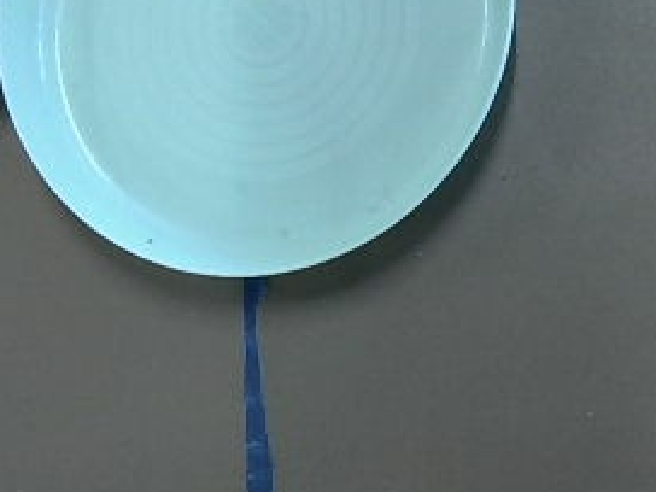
**Which is farther away in this picture, point <594, 411> or point <131, 254>? Reply in plain English.**
Farther: point <131, 254>

**Depth of point <8, 370> from the viewer? Reply in plain English.**
It's roughly 0.430 meters from the lens.

**Point <594, 411> and point <416, 174>: distance? Reply in plain English.**
I'd say 0.101 meters.

**Measure the straight-line distance from point <548, 184> to point <131, 254>. Reply in plain English.**
0.155 meters

